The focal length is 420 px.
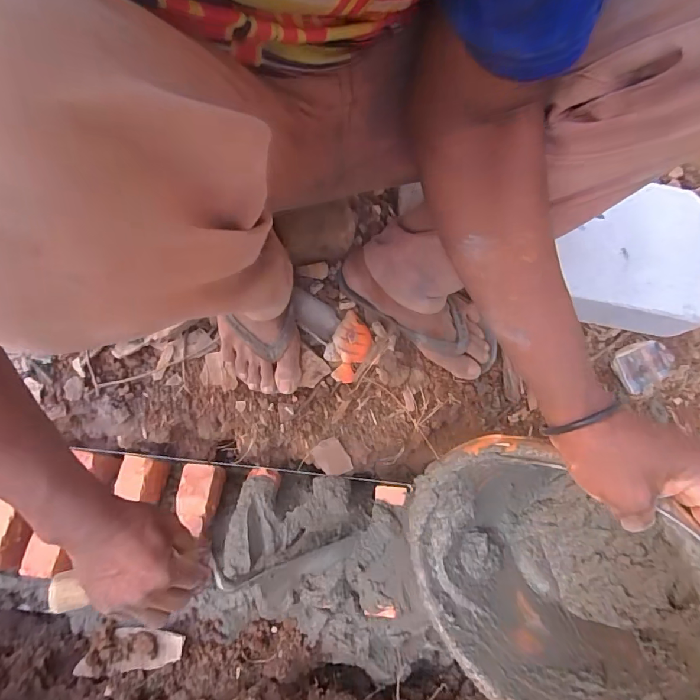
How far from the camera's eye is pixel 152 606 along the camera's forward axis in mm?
364

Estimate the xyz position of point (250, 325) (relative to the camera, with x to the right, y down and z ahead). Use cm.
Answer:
(-12.2, -3.0, 51.3)

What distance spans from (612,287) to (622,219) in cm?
9.3

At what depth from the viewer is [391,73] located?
1.013 feet

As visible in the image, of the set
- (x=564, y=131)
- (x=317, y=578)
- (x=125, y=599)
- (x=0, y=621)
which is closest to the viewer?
(x=564, y=131)

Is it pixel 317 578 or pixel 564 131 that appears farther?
pixel 317 578

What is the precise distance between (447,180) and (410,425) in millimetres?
342

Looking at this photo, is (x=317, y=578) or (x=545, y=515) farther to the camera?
(x=317, y=578)

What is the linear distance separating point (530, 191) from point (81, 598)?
498 millimetres

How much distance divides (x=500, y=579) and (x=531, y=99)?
1.525 ft

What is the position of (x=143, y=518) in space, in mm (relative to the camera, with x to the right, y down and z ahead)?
(-183, 150, 372)

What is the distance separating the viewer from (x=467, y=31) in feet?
0.718

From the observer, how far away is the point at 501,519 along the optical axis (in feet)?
1.599

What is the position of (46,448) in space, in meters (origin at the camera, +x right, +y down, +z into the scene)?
(-0.245, 0.079, 0.337)

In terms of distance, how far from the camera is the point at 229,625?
55.5 centimetres

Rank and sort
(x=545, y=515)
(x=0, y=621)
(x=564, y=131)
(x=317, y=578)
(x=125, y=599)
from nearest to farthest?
(x=564, y=131) < (x=125, y=599) < (x=545, y=515) < (x=317, y=578) < (x=0, y=621)

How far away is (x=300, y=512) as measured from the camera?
560 mm

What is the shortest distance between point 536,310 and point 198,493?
1.563ft

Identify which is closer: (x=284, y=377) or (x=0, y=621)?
(x=284, y=377)

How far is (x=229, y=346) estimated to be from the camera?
0.538 meters

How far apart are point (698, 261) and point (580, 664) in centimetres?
51.9

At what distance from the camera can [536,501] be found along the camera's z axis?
48.8cm

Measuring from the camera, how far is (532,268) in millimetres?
290
